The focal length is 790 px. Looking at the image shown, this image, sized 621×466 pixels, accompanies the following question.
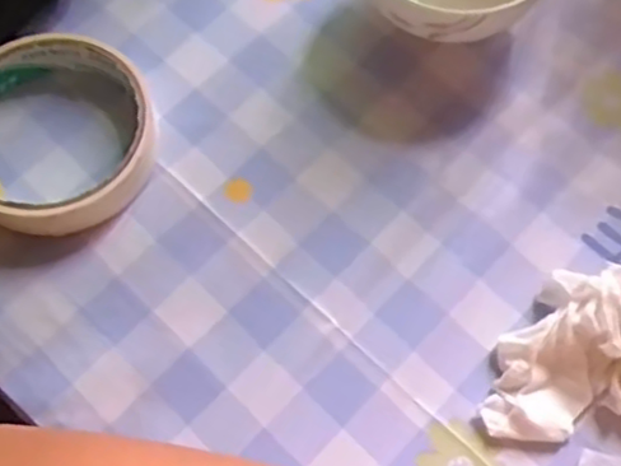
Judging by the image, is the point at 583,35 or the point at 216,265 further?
the point at 583,35

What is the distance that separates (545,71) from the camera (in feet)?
1.17

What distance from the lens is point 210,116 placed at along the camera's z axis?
347 mm

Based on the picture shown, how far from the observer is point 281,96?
0.35 metres

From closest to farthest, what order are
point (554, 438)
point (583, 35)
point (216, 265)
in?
1. point (554, 438)
2. point (216, 265)
3. point (583, 35)

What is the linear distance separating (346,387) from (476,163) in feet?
0.37

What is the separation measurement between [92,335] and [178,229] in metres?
0.06

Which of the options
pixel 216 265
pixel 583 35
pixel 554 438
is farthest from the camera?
pixel 583 35

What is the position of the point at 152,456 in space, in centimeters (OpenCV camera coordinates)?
(-4.9, 6.9, 24.2)

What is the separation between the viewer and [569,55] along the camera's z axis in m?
0.36

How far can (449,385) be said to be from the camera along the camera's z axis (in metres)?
0.30

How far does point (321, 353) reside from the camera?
0.31 metres

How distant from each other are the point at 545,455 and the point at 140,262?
6.88 inches

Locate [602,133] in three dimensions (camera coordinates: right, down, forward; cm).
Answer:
(12.7, -4.4, 34.4)

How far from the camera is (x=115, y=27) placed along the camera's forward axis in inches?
14.58

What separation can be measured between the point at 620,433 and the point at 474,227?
0.10 m

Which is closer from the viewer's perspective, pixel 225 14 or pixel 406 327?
pixel 406 327

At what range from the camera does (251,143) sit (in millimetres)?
344

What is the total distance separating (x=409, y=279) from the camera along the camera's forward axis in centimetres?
32.1

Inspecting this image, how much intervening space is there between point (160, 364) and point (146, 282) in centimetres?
3.5

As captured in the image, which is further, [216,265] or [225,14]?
[225,14]

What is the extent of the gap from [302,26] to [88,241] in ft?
0.45

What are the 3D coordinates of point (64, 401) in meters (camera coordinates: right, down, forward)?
(-0.095, 0.065, 0.305)
